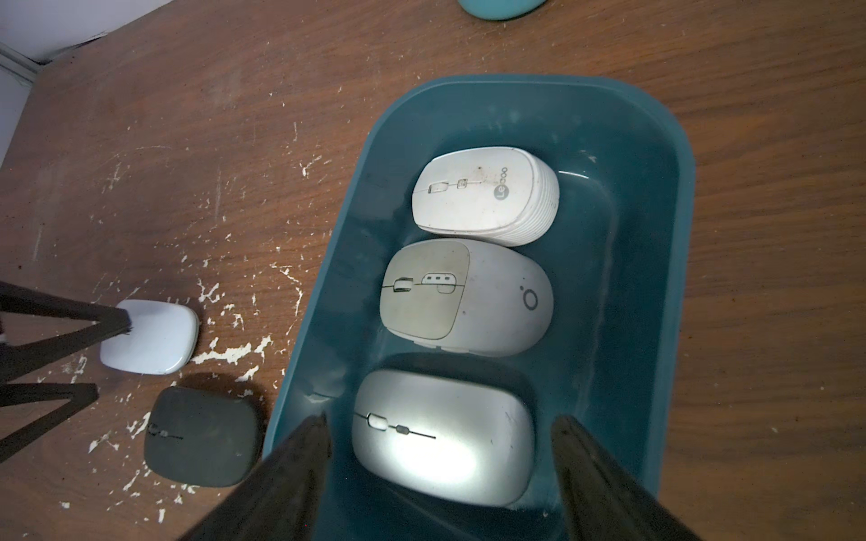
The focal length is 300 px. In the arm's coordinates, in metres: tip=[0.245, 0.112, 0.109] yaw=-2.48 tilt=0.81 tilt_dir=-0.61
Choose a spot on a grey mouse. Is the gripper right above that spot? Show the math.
Grey mouse: pixel (443, 436)
Going straight down, the gripper lands at: (477, 406)
Offset right in the picture ≈ -0.018 m
Offset up in the picture ≈ -0.014 m
Picture right, in the arm's axes = (cos(yaw), sin(yaw)) = (cos(-2.48), sin(-2.48)) = (-0.789, -0.614)
Picture up, in the arm's axes = (-sin(yaw), cos(yaw)) = (0.614, -0.789)
Move = offset right × picture right + offset up × picture up = -0.018 × (-0.789, -0.614) + (-0.014) × (0.614, -0.789) = (0.006, 0.022) m
Goal = tip + move = (0.245, 0.112) + (0.006, 0.022) = (0.251, 0.134) m
Length of the move = √(0.006² + 0.022²) = 0.023 m
Lined up (within 0.02 m)? 0.023 ≥ 0.02, so no
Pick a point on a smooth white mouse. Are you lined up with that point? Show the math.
Smooth white mouse: pixel (467, 295)
Going straight down, the gripper lands at: (477, 406)
Offset right in the picture ≈ -0.001 m
Offset up in the picture ≈ 0.054 m
Picture right, in the arm's axes = (cos(yaw), sin(yaw)) = (cos(-2.48), sin(-2.48)) = (-0.789, -0.614)
Picture up, in the arm's axes = (-sin(yaw), cos(yaw)) = (0.614, -0.789)
Move = offset right × picture right + offset up × picture up = -0.001 × (-0.789, -0.614) + 0.054 × (0.614, -0.789) = (0.034, -0.042) m
Goal = tip + move = (0.245, 0.112) + (0.034, -0.042) = (0.279, 0.070) m
Length of the move = √(0.034² + (-0.042)²) = 0.054 m
Lined up (within 0.02 m)? 0.054 ≥ 0.02, so no
